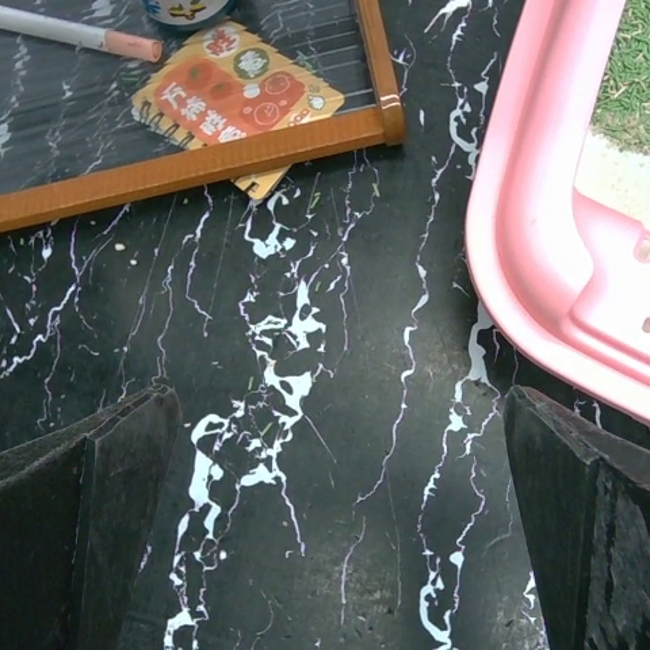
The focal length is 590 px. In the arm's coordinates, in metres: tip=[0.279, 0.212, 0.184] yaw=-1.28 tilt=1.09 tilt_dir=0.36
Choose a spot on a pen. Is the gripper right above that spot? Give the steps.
Pen: at (65, 33)
Going straight down, the gripper lands at: (390, 429)
Gap right in the picture ≈ -0.203 m
Gap up in the picture ≈ 0.253 m
Picture right, in the arm's axes = (cos(yaw), sin(yaw)) = (cos(-1.28), sin(-1.28)) = (0.287, -0.958)
Picture up, in the arm's axes = (-sin(yaw), cos(yaw)) = (0.958, 0.287)
Move = gap right × picture right + gap up × picture up = -0.203 × (0.287, -0.958) + 0.253 × (0.958, 0.287) = (0.184, 0.267) m
New position = tip + move = (0.279, 0.212) + (0.184, 0.267) = (0.463, 0.479) m
Distance to move = √(0.184² + 0.267²) = 0.324 m
Lined up (within 0.02 m)? 0.324 ≥ 0.02, so no
